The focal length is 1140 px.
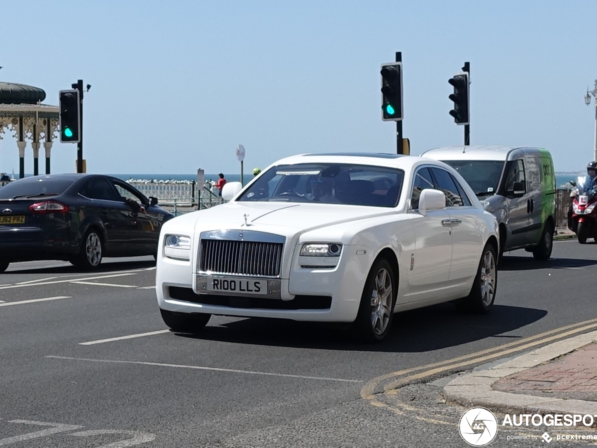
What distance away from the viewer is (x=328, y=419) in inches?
262

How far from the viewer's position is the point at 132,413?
22.2 feet

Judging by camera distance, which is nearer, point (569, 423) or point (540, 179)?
point (569, 423)

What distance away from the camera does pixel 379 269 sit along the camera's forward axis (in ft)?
31.9

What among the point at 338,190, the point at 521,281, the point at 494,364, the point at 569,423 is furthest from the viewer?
the point at 521,281

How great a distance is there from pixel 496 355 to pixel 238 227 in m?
2.36

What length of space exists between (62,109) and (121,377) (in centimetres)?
1928

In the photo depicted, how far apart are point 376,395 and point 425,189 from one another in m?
3.83

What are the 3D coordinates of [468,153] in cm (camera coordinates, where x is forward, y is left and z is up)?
(1939, -289, 119)

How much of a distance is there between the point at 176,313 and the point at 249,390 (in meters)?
2.73

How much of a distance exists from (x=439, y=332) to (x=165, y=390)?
3.89 m

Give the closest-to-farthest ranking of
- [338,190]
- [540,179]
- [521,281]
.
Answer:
[338,190]
[521,281]
[540,179]

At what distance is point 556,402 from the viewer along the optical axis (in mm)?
6791

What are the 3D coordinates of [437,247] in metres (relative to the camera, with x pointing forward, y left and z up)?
(10.92, -1.33, -0.23)

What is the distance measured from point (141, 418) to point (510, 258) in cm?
1539

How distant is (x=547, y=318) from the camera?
11879 mm

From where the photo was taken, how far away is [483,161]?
19082mm

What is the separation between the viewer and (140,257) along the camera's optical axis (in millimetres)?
22105

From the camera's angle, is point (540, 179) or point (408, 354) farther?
point (540, 179)

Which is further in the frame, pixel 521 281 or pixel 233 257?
pixel 521 281

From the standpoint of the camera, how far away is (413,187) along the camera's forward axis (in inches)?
430

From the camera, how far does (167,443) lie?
6.02 m

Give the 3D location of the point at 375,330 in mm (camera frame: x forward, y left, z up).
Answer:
(9813, -665, -911)
